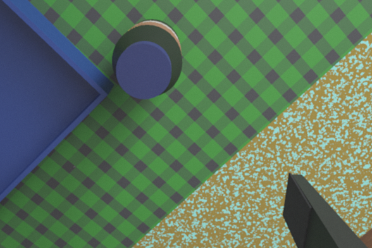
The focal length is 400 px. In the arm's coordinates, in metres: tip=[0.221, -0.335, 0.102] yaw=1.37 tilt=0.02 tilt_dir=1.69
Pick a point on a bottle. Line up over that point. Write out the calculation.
Bottle: at (147, 59)
Going straight down, the gripper lands at: (157, 80)
Error right in the picture ≈ -0.001 m
Error up in the picture ≈ 0.032 m
Picture right, in the arm's axes = (cos(yaw), sin(yaw)) = (cos(1.37), sin(1.37)) = (0.199, 0.980)
Picture up, in the arm's axes = (-sin(yaw), cos(yaw)) = (-0.980, 0.199)
Move = error right · picture right + error up · picture up = -0.001 · (0.199, 0.980) + 0.032 · (-0.980, 0.199) = (-0.032, 0.005) m
Target = tip + move = (0.221, -0.335) + (-0.032, 0.005) = (0.189, -0.330) m
Distance to move = √((-0.032)² + 0.005²) = 0.032 m
Lined up already (within 0.02 m)? 0.032 ≥ 0.02, so no
